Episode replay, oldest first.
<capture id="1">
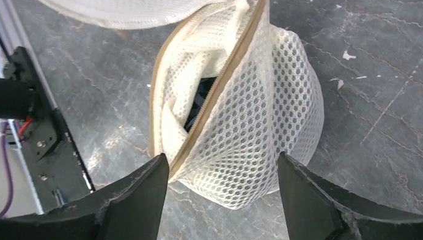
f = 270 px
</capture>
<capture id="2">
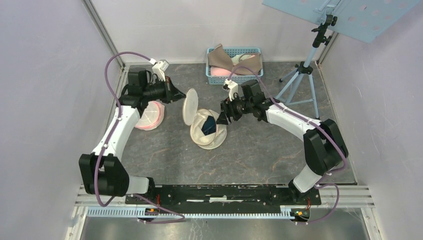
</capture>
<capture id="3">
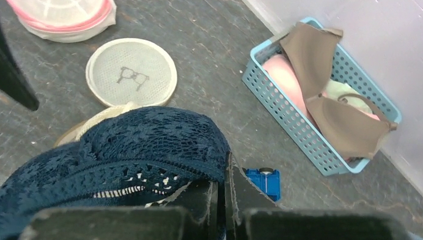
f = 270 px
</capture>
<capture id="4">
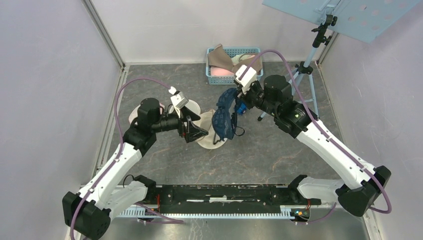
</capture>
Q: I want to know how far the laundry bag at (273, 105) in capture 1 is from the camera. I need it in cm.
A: 17.2
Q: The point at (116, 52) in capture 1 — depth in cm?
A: 37.2
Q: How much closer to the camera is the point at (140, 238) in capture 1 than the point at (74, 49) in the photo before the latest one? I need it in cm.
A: 40.4
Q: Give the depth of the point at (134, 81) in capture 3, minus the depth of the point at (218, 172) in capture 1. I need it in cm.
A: 32.8
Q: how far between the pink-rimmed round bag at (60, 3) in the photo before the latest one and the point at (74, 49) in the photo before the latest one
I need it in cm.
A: 7.9
